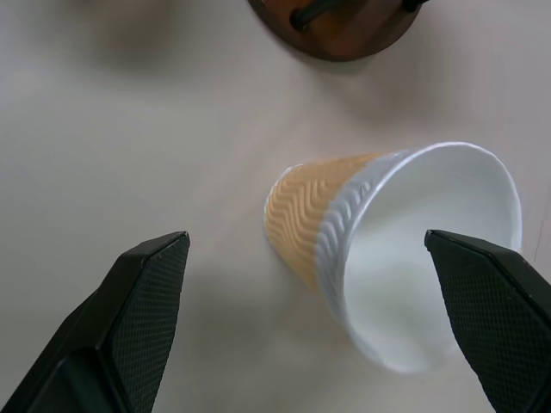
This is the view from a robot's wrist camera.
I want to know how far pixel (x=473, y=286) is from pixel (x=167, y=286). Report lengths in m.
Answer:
I'd say 0.073 m.
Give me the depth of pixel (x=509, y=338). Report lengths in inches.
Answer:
About 2.6 in.
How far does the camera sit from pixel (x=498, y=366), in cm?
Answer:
Looks like 7.0 cm.
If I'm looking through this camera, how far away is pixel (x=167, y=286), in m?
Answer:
0.083 m from the camera.
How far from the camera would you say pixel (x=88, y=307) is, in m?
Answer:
0.062 m or so.
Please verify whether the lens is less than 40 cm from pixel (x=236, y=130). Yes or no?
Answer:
Yes.
